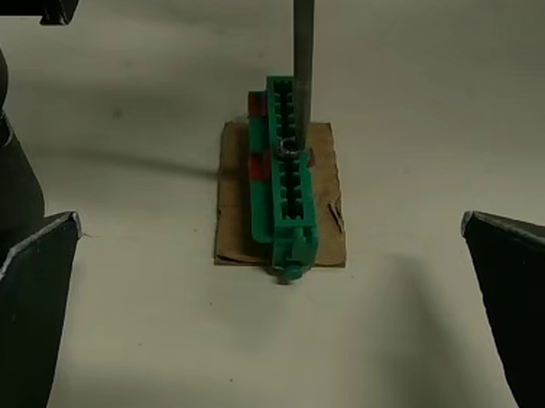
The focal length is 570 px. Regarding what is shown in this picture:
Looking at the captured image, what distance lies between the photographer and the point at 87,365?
100 millimetres

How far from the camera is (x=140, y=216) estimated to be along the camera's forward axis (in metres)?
0.120

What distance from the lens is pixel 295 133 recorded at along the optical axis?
11.6 cm

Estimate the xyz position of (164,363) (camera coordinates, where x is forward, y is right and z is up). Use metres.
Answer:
(0.101, -0.020, -0.029)

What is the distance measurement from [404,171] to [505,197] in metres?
0.021

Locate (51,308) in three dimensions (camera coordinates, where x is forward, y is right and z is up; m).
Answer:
(0.084, -0.034, -0.016)

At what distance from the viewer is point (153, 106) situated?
0.139 metres

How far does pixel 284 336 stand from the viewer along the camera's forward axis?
0.345ft

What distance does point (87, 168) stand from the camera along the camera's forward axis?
4.99 inches

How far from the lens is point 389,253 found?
115 mm

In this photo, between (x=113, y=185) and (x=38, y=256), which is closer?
(x=38, y=256)

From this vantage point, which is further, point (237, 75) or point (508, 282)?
point (237, 75)

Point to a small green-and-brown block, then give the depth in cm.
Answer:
(284, 175), 11.4 cm

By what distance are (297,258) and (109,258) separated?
0.125 feet

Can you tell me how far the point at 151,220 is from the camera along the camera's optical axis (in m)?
0.119

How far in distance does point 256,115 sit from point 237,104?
0.042 feet

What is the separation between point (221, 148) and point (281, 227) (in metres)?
0.033

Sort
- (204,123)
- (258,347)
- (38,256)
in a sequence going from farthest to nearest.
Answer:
(204,123) > (258,347) > (38,256)
